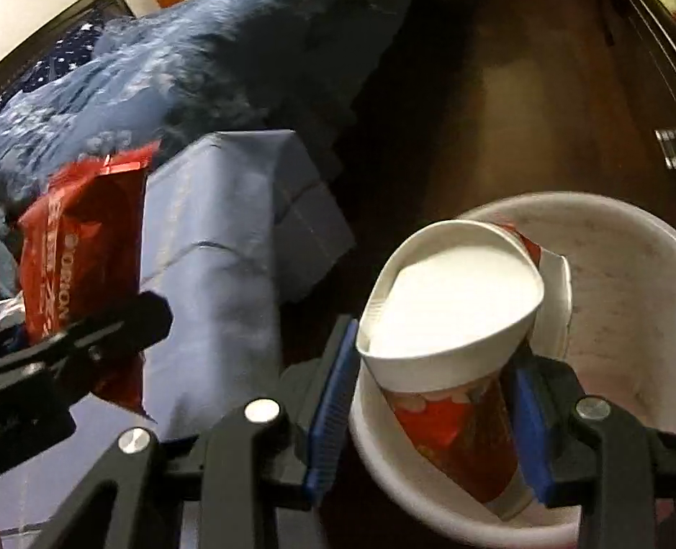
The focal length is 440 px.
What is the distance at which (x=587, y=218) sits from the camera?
0.255 metres

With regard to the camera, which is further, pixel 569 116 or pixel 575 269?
pixel 569 116

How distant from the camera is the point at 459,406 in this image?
9.8 centimetres

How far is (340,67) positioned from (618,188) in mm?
692

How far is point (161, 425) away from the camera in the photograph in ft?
0.674

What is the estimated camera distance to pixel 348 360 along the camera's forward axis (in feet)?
0.338

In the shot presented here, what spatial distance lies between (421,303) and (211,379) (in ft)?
0.448

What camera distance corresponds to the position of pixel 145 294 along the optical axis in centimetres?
15.4

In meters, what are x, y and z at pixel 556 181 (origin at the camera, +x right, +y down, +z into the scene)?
(0.456, -0.190, 0.832)

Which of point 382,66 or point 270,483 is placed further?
point 382,66

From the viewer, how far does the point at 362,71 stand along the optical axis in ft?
3.569

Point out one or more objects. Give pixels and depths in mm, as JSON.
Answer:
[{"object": "squashed paper cup", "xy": [450, 305], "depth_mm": 107}, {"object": "white bin", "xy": [666, 298], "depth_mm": 230}]

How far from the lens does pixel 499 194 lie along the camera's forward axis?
89.9 cm

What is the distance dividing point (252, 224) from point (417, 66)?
1359mm

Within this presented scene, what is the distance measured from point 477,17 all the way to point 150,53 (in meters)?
1.407

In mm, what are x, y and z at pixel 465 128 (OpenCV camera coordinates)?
(333, -388, 1097)

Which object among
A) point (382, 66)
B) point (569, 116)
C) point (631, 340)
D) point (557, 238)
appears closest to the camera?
point (557, 238)

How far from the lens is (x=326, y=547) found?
0.572 feet
